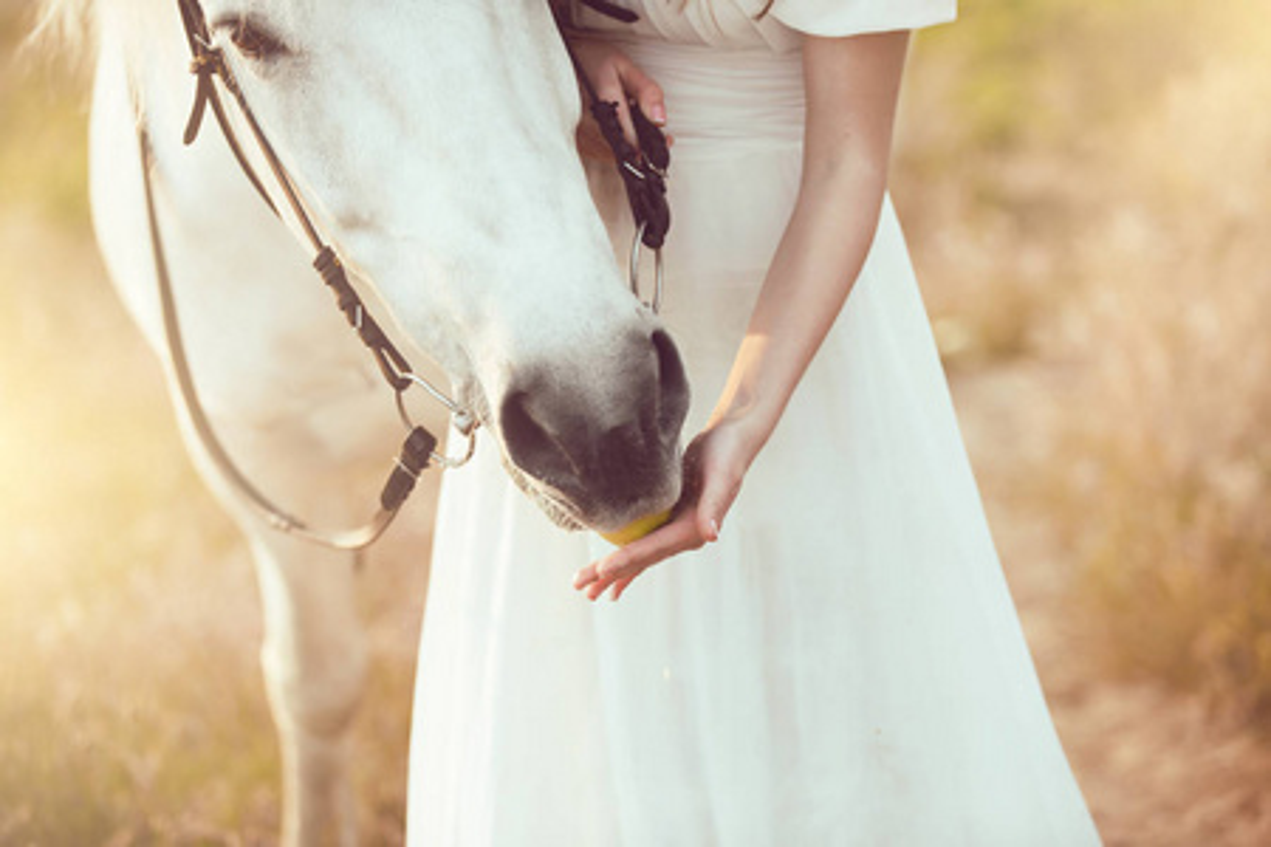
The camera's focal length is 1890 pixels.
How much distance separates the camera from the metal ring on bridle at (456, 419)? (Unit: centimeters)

131.0

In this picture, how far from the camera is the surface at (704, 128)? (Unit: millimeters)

1432

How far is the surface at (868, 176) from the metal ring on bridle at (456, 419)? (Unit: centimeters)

33.5

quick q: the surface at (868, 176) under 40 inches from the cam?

No.

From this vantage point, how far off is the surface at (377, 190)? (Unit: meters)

1.245

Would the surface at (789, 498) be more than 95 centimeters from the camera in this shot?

Yes.

